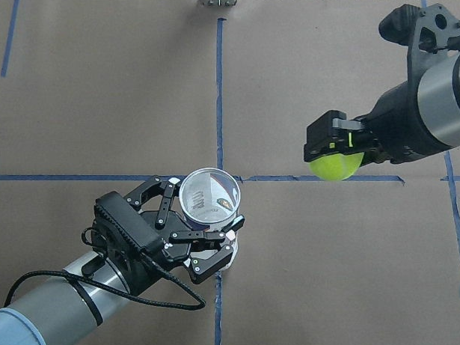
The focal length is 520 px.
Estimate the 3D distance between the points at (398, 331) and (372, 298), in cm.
6.4
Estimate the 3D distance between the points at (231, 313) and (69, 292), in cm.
32.1
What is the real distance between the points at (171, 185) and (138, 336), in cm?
26.3
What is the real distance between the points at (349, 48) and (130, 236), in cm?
67.5
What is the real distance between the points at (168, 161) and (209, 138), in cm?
8.5
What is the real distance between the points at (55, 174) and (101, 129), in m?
0.115
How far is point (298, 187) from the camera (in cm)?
89.1
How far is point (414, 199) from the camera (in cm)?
89.0
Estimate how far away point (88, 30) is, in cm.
101.3
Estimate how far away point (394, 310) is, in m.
0.819
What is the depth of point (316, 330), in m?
0.806
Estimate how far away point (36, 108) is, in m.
0.941
